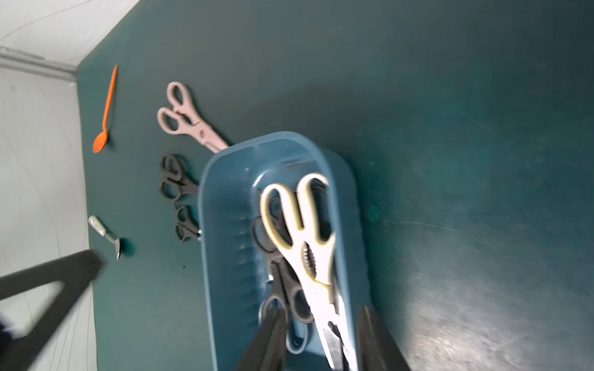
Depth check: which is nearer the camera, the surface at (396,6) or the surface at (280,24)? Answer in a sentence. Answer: Of the surface at (396,6) and the surface at (280,24), nearest the camera position is the surface at (396,6).
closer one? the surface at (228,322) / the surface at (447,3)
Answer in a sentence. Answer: Weighing the surface at (228,322) against the surface at (447,3) for camera distance, the nearer is the surface at (447,3).
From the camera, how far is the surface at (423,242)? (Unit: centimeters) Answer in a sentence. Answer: From where the picture was taken, the surface at (423,242) is about 21.2 cm away.
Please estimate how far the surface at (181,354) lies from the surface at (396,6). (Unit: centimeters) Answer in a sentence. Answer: The surface at (181,354) and the surface at (396,6) are 53.1 cm apart.
